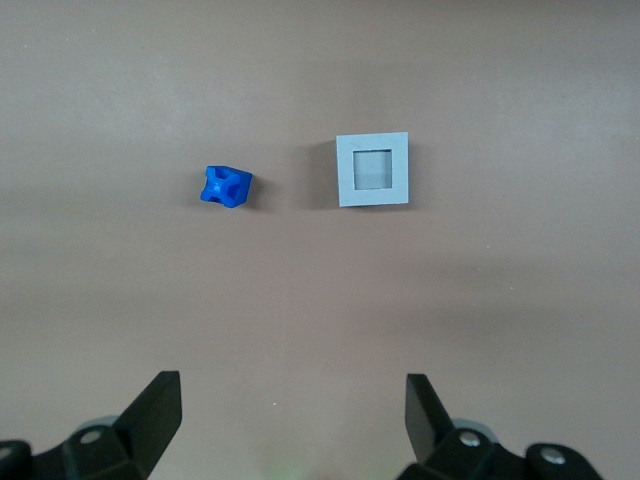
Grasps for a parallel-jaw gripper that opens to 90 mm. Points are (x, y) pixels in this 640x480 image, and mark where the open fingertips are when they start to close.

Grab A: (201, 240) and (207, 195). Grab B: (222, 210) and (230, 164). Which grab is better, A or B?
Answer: B

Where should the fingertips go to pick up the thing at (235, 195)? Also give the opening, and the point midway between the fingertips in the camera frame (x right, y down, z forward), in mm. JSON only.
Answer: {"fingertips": [[216, 216], [232, 154]], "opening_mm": 85, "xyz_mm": [-133, -72, 510]}

